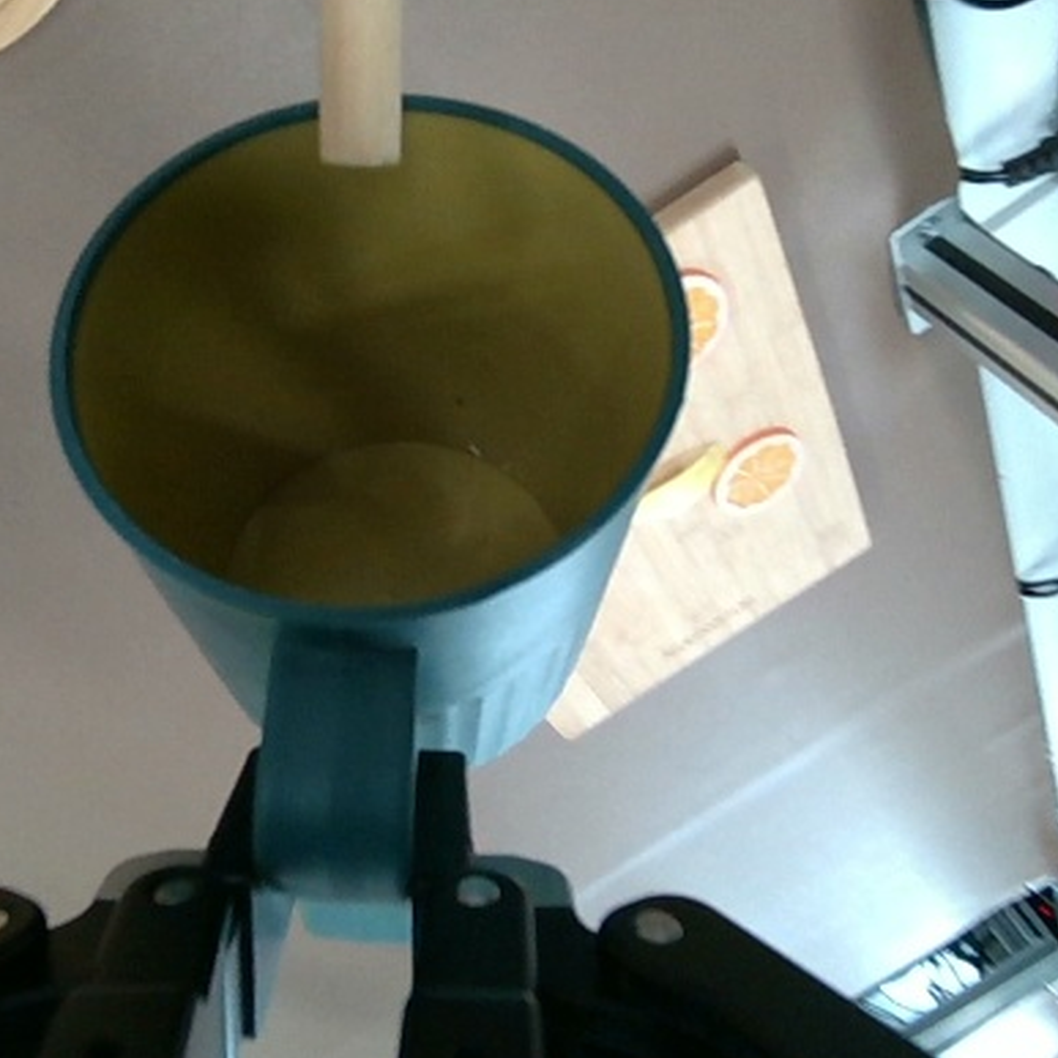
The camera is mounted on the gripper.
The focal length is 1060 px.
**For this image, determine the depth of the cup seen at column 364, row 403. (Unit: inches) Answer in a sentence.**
The cup seen at column 364, row 403 is at a depth of 8 in.

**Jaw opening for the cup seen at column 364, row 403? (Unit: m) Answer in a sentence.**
A grasp on the cup seen at column 364, row 403 requires a jaw opening of about 0.07 m.

